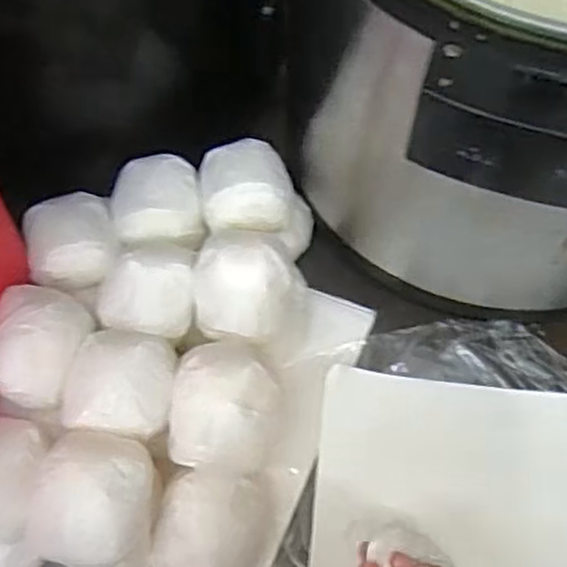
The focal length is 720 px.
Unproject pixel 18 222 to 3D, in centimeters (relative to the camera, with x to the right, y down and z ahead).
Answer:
(-20.6, -4.7, 55.9)

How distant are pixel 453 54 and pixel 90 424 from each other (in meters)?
0.32

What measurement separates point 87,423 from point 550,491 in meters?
0.34

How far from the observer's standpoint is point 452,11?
0.37 m

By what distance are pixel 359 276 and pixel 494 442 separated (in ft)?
0.59

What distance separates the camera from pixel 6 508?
0.45m

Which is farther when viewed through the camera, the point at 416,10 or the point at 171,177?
the point at 171,177

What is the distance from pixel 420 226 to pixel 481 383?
13.8cm

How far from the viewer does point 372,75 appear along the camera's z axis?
50.2cm

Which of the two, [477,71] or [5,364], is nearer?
[477,71]

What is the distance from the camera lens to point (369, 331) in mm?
617

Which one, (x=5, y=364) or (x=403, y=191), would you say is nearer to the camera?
(x=5, y=364)

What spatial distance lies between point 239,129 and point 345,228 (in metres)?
0.14

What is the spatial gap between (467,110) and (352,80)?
0.17 metres

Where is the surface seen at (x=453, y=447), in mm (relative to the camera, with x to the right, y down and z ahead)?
(133, 128, 566)

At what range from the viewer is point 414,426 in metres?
0.57

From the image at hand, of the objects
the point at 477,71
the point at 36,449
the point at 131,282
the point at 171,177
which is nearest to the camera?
the point at 477,71

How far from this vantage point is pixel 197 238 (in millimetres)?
577

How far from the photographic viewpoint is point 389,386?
0.58 metres

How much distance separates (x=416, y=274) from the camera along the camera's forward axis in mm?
601

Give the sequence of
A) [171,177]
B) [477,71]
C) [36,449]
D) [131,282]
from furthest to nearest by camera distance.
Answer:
1. [171,177]
2. [131,282]
3. [36,449]
4. [477,71]

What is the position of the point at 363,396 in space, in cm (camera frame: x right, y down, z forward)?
(6.4, 9.0, 57.6)

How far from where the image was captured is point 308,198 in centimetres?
62.2
